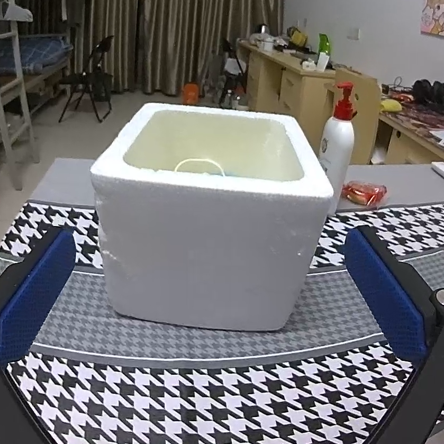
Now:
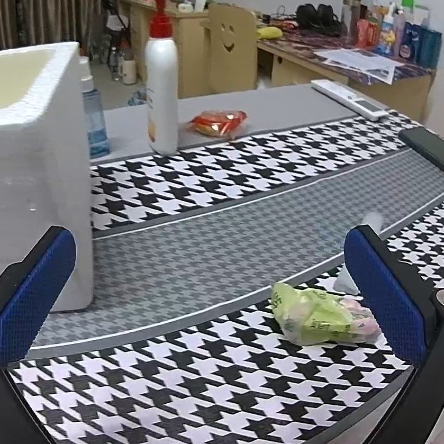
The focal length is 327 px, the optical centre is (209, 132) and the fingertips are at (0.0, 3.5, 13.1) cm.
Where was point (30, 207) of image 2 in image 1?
[297, 253]
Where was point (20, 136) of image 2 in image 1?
[320, 206]
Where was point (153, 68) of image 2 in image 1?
[334, 144]
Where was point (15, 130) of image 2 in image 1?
[317, 201]
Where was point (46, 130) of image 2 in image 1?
[329, 203]
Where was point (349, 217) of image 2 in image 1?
out of view
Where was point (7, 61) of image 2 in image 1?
[232, 121]
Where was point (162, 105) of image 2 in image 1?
[336, 175]
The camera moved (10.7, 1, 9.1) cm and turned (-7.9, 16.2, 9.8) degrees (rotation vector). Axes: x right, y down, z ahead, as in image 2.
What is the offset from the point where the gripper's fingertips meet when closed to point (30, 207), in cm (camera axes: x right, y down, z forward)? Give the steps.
Match in image 1: (297, 253)
Lens distortion: too large to triangulate
Estimated depth ≈ 15.4 cm
Right of the camera ≈ -9.6 cm
Down from the camera ≈ 4.0 cm
From the fingertips = (right, down, depth) − fingertips = (-9.6, 4.0, 15.4) − (0.0, 3.5, 13.1) = (-9.6, 0.5, 2.3) cm
Between the fingers? no
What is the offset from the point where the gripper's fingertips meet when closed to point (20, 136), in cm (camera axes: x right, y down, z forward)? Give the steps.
Match in image 1: (320, 206)
Lens distortion: too large to triangulate
Estimated depth ≈ 13.6 cm
Right of the camera ≈ -8.9 cm
Down from the camera ≈ 0.2 cm
From the fingertips = (right, down, depth) − fingertips = (-8.9, 0.2, 13.6) − (0.0, 3.5, 13.1) = (-8.9, -3.3, 0.5) cm
Between the fingers? no
